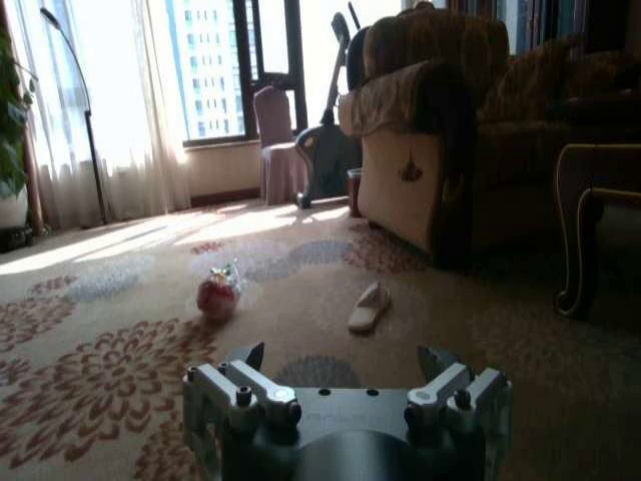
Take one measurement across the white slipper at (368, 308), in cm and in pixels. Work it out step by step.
True span ≈ 9.1 cm
Endpoints: (358, 301), (379, 316)
Span in pixels = √((379 − 358)² + (316 − 301)²) = 26 px
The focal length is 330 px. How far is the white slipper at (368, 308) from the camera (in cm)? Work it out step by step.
Depth = focal length × true span / span in pixels = 330 × 9.1 / 26 = 115.5 cm
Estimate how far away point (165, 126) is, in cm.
328.1
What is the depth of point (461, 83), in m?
1.322
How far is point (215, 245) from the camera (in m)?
2.097
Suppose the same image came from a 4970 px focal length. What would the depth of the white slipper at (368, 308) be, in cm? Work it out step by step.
Depth = focal length × true span / span in pixels = 4970 × 9.1 / 26 = 1739.5 cm
